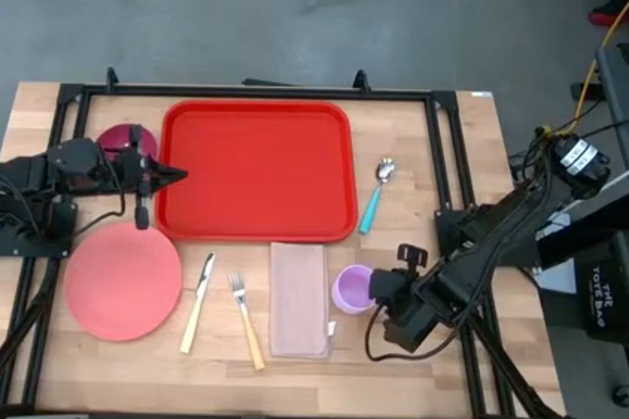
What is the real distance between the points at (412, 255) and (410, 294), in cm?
9.2
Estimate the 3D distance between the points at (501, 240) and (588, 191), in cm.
13.5
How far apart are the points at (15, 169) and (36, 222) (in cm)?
16.9
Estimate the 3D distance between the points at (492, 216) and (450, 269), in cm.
23.7
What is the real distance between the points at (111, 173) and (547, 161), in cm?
67.5
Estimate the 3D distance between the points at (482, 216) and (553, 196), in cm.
24.4
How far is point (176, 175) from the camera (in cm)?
84.9
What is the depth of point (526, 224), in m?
0.669
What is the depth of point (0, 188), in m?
0.778
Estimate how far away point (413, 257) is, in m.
0.882
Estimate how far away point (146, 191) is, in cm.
81.8
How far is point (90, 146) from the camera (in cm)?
73.6
